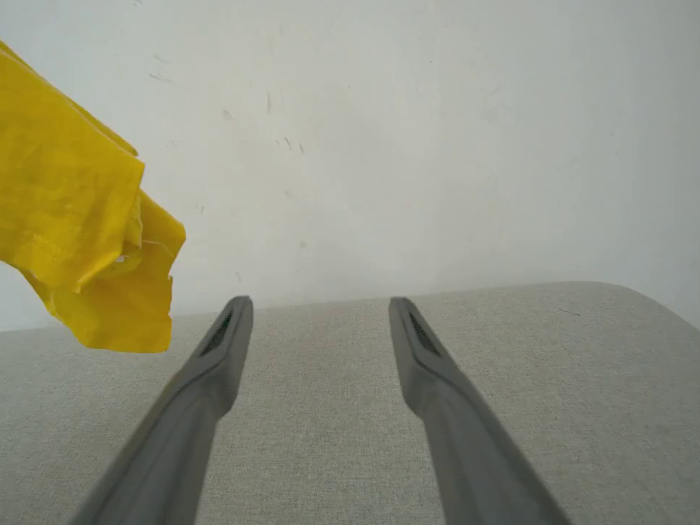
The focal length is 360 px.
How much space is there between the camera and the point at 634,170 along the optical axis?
1.761 feet

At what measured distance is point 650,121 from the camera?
507 millimetres

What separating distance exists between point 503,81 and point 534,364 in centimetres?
36.6

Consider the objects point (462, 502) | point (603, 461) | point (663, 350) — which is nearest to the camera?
point (462, 502)

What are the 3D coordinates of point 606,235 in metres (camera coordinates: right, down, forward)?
(0.396, -0.042, 0.579)

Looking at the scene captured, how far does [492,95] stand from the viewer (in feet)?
1.623

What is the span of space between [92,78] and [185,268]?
0.321 m

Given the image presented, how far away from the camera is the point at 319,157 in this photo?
53.3 cm

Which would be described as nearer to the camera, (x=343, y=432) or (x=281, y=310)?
(x=343, y=432)

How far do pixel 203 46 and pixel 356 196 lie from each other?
29.8 cm

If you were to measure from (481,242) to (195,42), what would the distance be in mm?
511

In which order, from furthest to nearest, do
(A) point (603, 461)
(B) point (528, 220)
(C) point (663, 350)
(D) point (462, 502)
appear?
(B) point (528, 220) > (C) point (663, 350) > (A) point (603, 461) > (D) point (462, 502)

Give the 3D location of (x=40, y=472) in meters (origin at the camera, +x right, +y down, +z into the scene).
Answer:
(-0.250, 0.171, 0.265)

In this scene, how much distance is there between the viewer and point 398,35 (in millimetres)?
464

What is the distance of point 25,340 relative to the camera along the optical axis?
0.492 metres

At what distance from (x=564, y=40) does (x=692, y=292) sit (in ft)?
1.549

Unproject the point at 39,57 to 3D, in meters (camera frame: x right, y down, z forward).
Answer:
(-0.451, -0.300, 0.473)

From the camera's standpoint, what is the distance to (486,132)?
516 mm

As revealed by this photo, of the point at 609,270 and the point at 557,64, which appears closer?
the point at 557,64

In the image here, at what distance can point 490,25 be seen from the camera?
1.502 feet

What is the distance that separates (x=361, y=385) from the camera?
0.330m

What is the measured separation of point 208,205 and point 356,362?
14.54 inches
